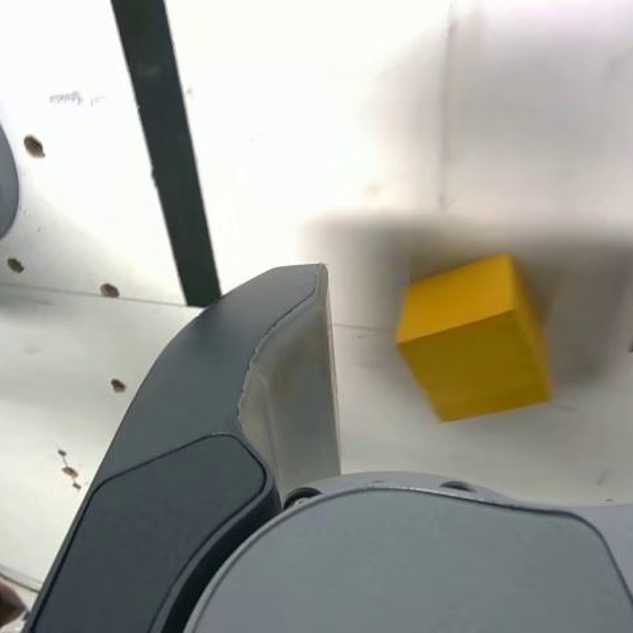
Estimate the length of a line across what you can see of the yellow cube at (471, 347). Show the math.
True size ≈ 5.3 cm
Edges: (446, 273), (494, 411)
Apparent size = √((494 - 446)² + (411 - 273)²) = 146 px
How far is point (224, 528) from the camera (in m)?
0.063
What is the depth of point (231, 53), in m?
0.170
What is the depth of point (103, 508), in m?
0.067
